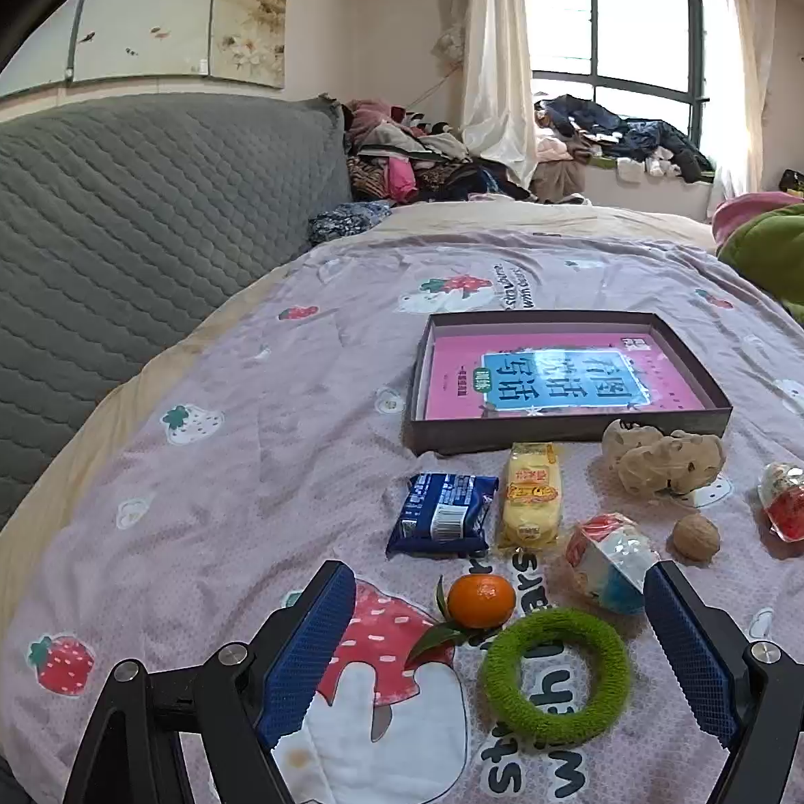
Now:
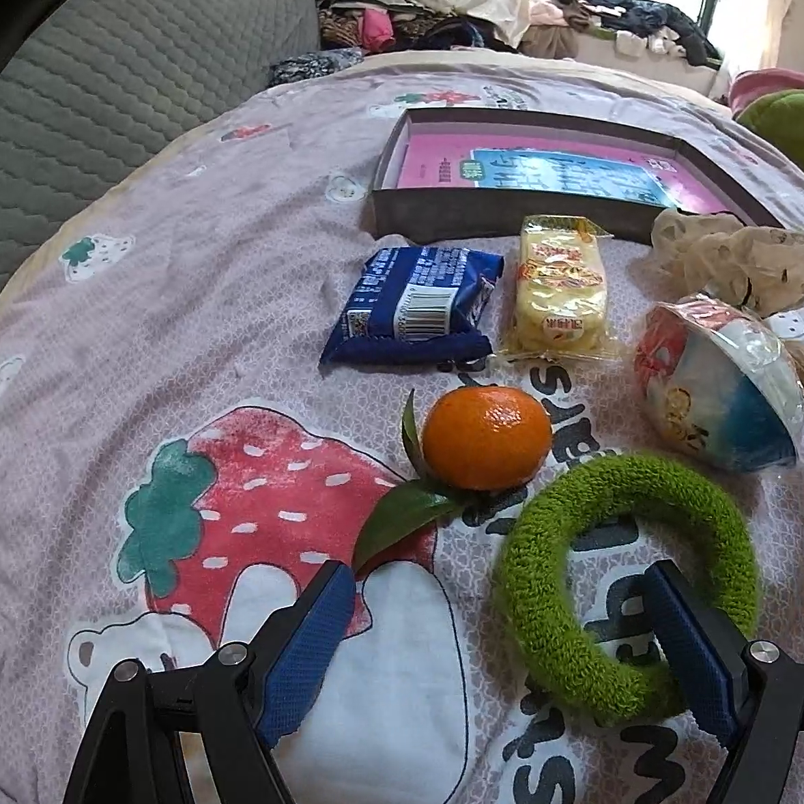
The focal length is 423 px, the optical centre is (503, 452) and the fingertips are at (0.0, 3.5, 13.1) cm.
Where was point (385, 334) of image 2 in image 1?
[425, 537]
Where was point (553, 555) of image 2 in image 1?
[507, 657]
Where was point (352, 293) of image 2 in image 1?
[403, 507]
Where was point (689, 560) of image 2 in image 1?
[592, 663]
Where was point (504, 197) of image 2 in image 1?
[502, 422]
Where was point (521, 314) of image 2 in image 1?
[505, 523]
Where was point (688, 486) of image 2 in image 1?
[586, 624]
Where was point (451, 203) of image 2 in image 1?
[465, 428]
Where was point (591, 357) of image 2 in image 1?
[547, 548]
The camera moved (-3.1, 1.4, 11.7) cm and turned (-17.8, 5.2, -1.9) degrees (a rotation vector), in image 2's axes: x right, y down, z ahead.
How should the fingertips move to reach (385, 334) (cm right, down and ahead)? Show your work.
Match in image 1: (425, 537)
Lens distortion: too large to triangulate
Depth by eye ~ 15.7 cm
Right of the camera ~ -4.6 cm
Down from the camera ~ -4.6 cm
From the fingertips = (right, down, depth) - fingertips = (-4.6, -4.6, 15.7) - (0.0, 3.5, 13.1) = (-4.6, -8.1, 2.6) cm
Would the fingertips close on that exact spot? no
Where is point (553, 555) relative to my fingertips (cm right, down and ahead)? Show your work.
Match in image 1: (507, 657)
Lens distortion: noticeable, but triangulation still works here
With the camera's turn undone = (507, 657) rotated by (17.8, -5.2, 1.9) degrees = (465, 512)
Disparity in x = 465 - 553 = -88 px
Pixels from centre = 465 - 503 = -38 px
Depth = (focal length * move right - pixels from centre * move ahead) / disparity = (423 * (-3.1) - (-38) * 11.7) / (-88) = (-1311.3 - (-444.6)) / (-88) = -866.7 / (-88) = 9.8 cm
Right of the camera = (x - centre x) * depth / focal length = (553 - 503) * 9.8 / 423 = 1.2 cm
Down from the camera = (y - centre y) * depth / focal length = (555 - 452) * 9.8 / 423 = 2.4 cm
From the fingertips = (right, down, depth) - fingertips = (1.2, 2.4, 9.8) - (0.0, 3.5, 13.1) = (1.2, -1.1, -3.3) cm
Would the fingertips close on that exact spot? no
